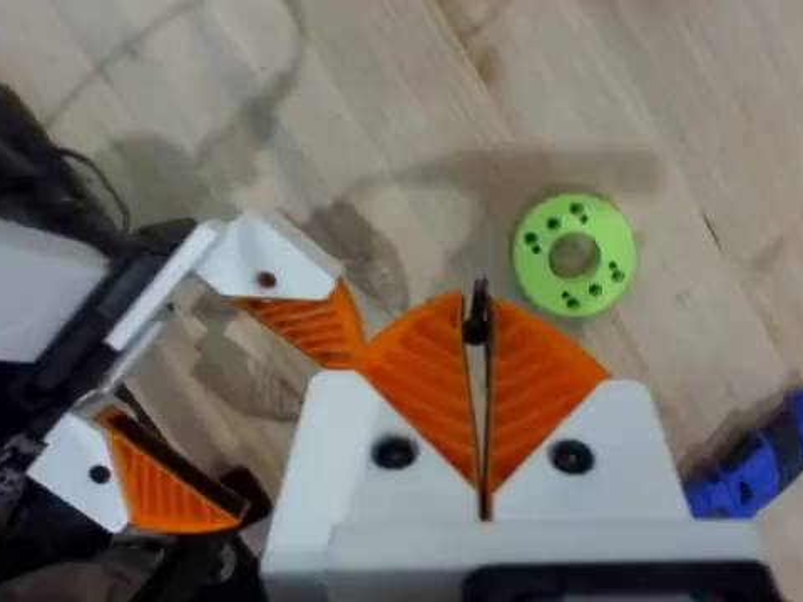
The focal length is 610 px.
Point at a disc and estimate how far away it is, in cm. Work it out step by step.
Pixel: (572, 253)
Edge pixels: (512, 254), (634, 254)
Span in the image = 634 - 512 = 122 px
Actual span ≈ 8.8 cm
Distance = focal length × actual span / span in the image = 610 × 8.8 / 122 = 44.0 cm
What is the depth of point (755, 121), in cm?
43.8
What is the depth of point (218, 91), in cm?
43.4
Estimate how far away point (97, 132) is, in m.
0.44
